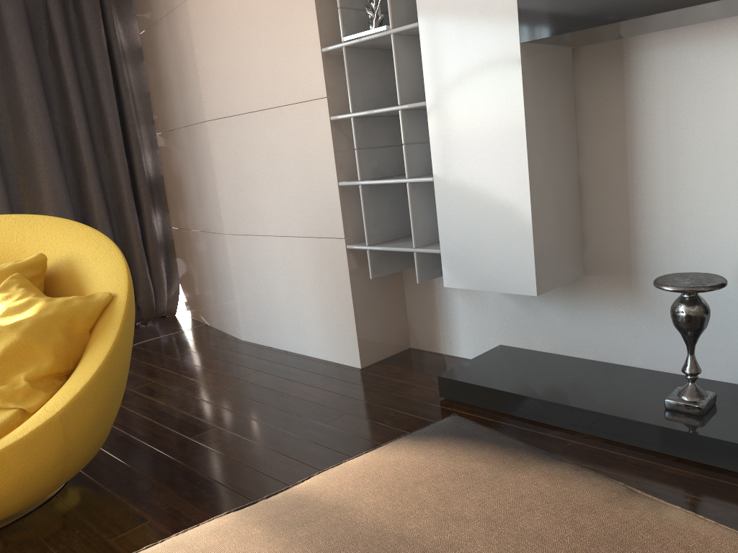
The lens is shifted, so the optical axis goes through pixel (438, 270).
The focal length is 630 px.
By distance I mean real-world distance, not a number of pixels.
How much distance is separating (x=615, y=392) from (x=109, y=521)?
1855mm

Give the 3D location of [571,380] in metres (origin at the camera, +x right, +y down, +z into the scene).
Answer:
(0.55, 0.46, 2.64)

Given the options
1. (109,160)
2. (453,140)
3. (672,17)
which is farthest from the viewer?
(109,160)

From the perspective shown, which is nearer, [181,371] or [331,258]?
[331,258]

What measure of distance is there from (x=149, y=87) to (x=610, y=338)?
12.2ft

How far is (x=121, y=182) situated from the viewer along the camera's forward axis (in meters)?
4.44

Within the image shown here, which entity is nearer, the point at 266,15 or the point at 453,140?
the point at 453,140

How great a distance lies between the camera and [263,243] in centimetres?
372

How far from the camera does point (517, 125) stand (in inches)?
94.8

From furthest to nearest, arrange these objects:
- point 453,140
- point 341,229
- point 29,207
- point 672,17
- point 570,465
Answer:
point 29,207 → point 341,229 → point 453,140 → point 672,17 → point 570,465

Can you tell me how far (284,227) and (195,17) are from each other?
53.3 inches

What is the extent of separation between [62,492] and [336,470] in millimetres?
1468

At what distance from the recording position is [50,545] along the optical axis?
2001 millimetres

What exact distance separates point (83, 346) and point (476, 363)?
1603 mm

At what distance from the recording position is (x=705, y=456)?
2.08m

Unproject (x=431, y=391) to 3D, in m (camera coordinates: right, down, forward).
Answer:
(-0.04, 0.57, 2.96)

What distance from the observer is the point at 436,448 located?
1514 mm

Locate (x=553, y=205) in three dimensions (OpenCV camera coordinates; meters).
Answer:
(0.46, -0.26, 2.56)

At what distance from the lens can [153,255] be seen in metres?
4.70

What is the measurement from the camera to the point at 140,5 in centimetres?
436

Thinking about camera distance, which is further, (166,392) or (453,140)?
(166,392)

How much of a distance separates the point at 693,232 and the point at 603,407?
753 millimetres

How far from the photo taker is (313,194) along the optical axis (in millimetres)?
3309
